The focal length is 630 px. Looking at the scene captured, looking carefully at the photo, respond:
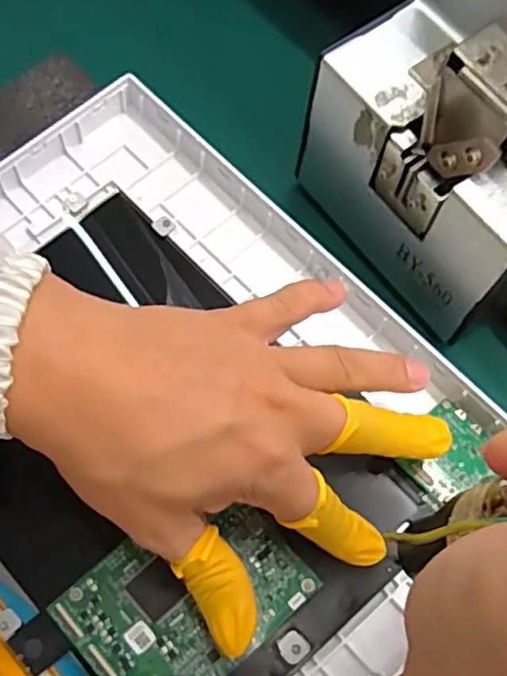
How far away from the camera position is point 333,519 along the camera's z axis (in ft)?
0.785

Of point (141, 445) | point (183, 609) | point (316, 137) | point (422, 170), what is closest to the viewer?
point (141, 445)

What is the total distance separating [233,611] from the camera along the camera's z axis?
8.33 inches

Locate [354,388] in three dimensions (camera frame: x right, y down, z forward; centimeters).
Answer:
(3.8, 2.1, 25.4)

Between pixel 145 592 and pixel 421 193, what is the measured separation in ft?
0.674

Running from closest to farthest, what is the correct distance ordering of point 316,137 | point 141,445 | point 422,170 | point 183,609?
point 141,445 → point 183,609 → point 422,170 → point 316,137

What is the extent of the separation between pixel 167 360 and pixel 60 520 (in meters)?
0.186

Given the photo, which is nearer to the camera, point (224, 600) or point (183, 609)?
point (224, 600)

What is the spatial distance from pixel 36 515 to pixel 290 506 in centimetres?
18.8

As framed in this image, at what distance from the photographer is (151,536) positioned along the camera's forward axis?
21.2 cm

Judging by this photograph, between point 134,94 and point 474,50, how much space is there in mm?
181

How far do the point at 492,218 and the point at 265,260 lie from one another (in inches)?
4.32

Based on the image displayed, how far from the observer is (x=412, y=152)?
0.955 ft

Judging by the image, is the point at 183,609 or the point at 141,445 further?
the point at 183,609

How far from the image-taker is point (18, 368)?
0.187m

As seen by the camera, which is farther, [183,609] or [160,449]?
[183,609]

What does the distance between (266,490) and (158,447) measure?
0.143 ft

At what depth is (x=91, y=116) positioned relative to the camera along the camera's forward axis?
364 mm

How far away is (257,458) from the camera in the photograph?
212 millimetres

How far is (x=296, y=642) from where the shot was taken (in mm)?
246

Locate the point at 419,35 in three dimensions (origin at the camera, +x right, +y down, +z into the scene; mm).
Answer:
(70, -129, 323)

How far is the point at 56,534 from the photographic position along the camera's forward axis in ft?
1.130

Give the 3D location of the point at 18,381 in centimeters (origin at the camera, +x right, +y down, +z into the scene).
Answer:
(-7.2, 1.4, 18.6)
